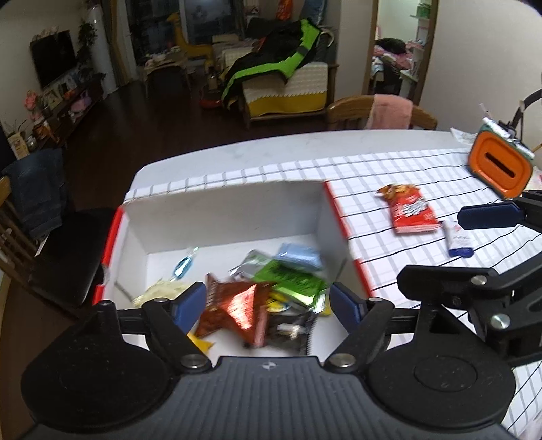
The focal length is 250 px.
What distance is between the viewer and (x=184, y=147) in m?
1.882

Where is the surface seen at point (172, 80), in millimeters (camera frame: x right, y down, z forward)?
(-1292, -1981, 2862)

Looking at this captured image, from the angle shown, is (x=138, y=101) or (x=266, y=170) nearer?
(x=266, y=170)

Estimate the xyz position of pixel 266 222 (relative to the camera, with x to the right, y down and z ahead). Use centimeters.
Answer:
(-0.3, -0.6, 36.7)

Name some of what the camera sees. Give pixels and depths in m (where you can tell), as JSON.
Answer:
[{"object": "orange container", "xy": [500, 169]}, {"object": "blue candy", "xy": [183, 267], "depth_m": 0.354}, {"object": "green packet", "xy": [291, 279], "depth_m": 0.314}, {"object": "copper-red packet", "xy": [236, 306], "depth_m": 0.269}, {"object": "red snack packet", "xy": [408, 210], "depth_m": 0.392}, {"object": "light blue packet", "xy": [300, 255], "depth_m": 0.313}]

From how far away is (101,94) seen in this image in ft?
9.606

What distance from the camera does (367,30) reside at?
154.0cm

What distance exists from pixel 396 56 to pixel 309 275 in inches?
144.17

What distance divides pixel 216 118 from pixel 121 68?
9.115 ft

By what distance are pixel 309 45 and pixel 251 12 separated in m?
2.767

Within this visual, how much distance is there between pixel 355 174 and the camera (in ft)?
1.637

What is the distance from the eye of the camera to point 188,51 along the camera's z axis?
3.328 m

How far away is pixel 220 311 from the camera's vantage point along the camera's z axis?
0.274 metres

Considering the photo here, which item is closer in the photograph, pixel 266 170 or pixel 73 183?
pixel 266 170

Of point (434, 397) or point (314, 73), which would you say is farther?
point (314, 73)

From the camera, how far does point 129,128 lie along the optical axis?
2227mm

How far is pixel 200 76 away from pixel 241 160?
136.13 inches

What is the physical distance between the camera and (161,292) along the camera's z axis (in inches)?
12.04
